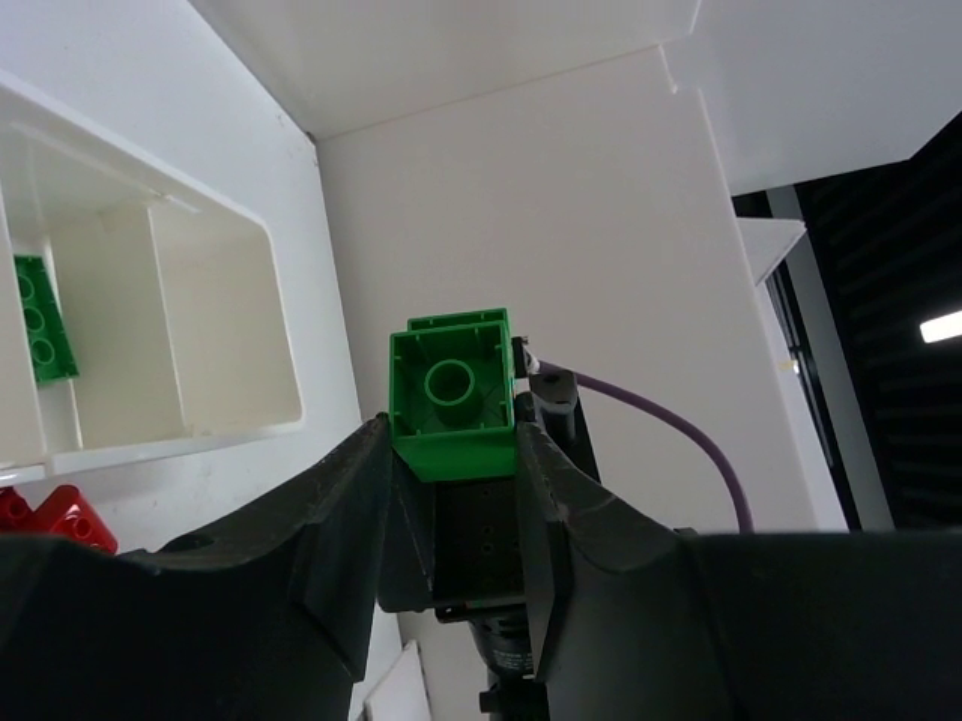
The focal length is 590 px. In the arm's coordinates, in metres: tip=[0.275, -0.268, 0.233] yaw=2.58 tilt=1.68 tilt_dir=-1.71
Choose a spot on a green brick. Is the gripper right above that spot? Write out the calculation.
Green brick: pixel (447, 392)
Going straight down, the gripper lands at: (461, 432)
Offset right in the image ~ -0.002 m
Offset up in the image ~ 0.020 m
Image right, in the arm's axes = (cos(yaw), sin(yaw)) = (cos(2.58), sin(2.58)) = (-0.846, 0.533)
Image up, in the arm's axes = (-sin(yaw), cos(yaw)) = (-0.533, -0.846)
Move = offset right * image right + offset up * image up = -0.002 * (-0.846, 0.533) + 0.020 * (-0.533, -0.846) = (-0.009, -0.018) m
Goal = tip + move = (0.275, -0.268) + (-0.009, -0.018) = (0.266, -0.286) m
Length of the move = sqrt((-0.009)**2 + (-0.018)**2) = 0.02012 m
Lined up (within 0.02 m)? 0.02012 >= 0.02, so no
